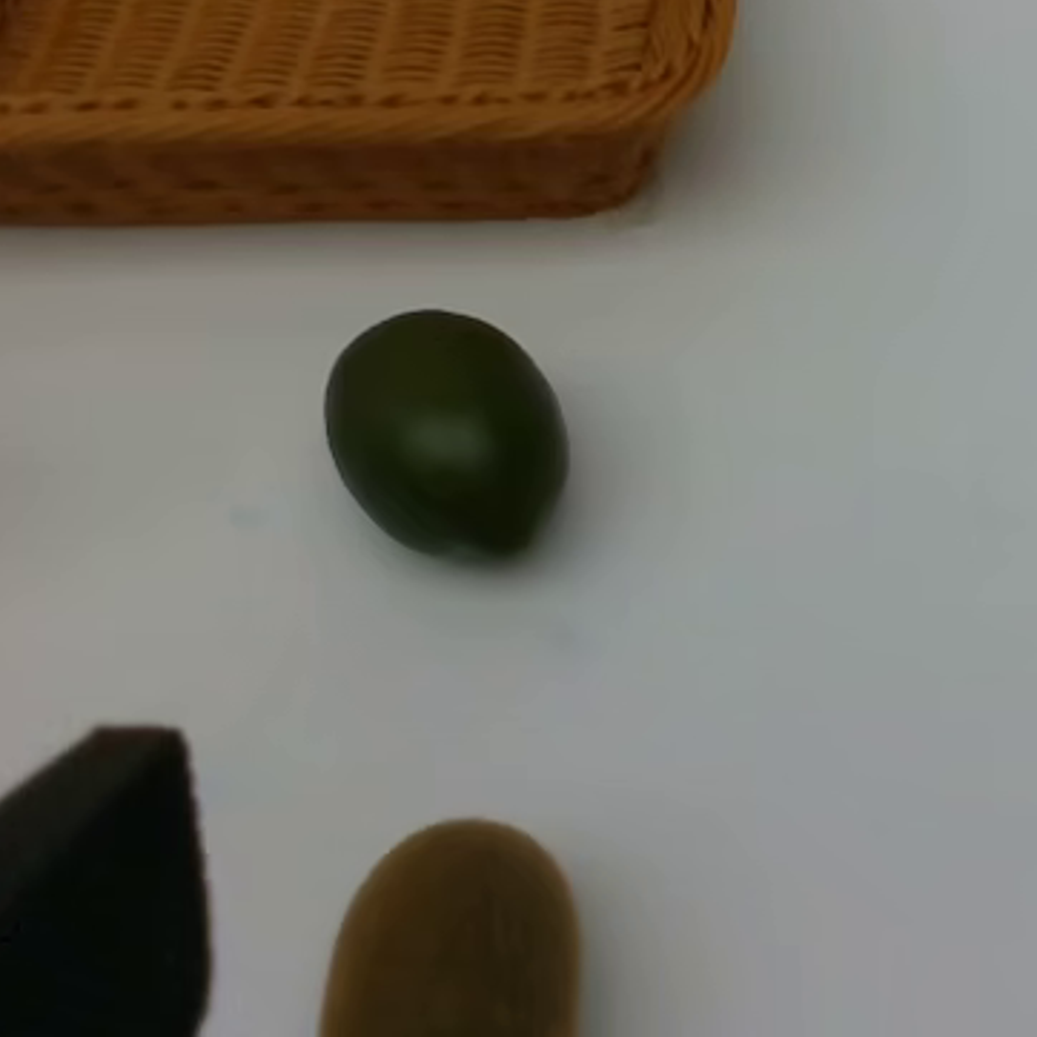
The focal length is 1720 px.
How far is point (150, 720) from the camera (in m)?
0.438
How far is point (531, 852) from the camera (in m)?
0.370
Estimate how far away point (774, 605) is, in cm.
45.1
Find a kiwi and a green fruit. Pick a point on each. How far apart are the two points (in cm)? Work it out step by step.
Kiwi: at (454, 938), depth ≈ 34.8 cm
Green fruit: at (439, 431), depth ≈ 43.0 cm
Offset in the image plane ≈ 10.0 cm
Depth offset = 43.0 - 34.8 = 8.2 cm
Distance = sqrt(offset in the image plane^2 + depth offset^2) = sqrt(10.0^2 + 8.2^2) = 12.9 cm
